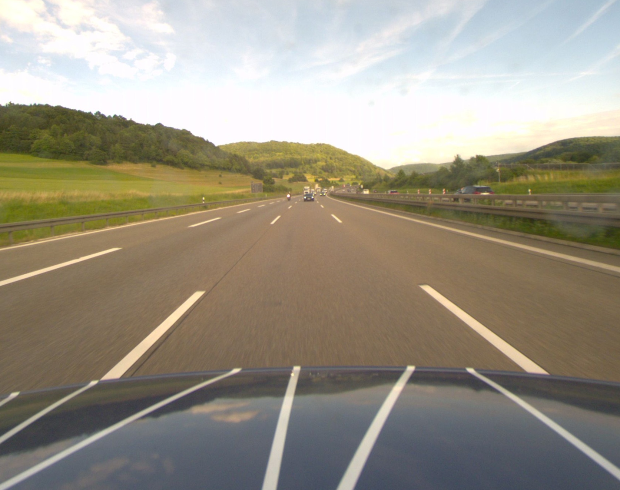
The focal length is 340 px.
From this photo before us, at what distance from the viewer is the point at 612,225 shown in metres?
8.05

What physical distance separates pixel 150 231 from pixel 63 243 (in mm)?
3651

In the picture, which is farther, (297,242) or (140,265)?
(297,242)

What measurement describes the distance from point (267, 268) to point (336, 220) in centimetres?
1122

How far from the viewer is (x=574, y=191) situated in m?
35.0

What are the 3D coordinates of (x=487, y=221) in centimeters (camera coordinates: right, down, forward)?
(698, -100, 1364)

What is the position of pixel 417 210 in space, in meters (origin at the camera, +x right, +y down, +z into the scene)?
(6.58, -2.22, 21.09)

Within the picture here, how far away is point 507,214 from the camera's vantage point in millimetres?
11956

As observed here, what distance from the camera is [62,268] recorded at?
319 inches

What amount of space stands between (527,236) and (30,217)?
82.3ft

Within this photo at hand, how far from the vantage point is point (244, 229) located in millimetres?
15527

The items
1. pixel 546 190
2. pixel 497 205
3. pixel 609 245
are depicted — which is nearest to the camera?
pixel 609 245

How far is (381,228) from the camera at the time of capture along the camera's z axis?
14.5m

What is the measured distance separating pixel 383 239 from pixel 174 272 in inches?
262

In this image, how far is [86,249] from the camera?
1083cm

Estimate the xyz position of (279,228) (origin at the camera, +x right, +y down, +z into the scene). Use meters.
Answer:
(-1.41, -0.78, 15.44)

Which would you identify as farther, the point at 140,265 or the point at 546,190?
the point at 546,190

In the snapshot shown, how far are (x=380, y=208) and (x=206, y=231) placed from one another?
56.1 ft

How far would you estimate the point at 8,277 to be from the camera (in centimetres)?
730

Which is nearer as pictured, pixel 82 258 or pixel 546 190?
pixel 82 258

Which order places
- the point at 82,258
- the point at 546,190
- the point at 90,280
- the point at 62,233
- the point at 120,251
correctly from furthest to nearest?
the point at 546,190
the point at 62,233
the point at 120,251
the point at 82,258
the point at 90,280

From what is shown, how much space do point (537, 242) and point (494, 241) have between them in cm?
107

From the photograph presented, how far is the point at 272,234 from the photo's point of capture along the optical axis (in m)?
13.4
